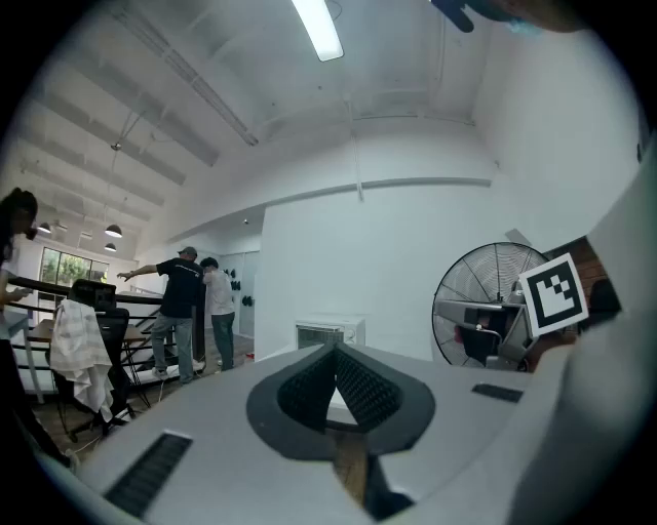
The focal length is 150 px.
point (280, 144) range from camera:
1.7 metres.
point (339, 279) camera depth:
1.2 metres.
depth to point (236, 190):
1.8 metres.
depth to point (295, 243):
1.4 metres.
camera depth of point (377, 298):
1.1 metres.
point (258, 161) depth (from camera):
1.8 metres.
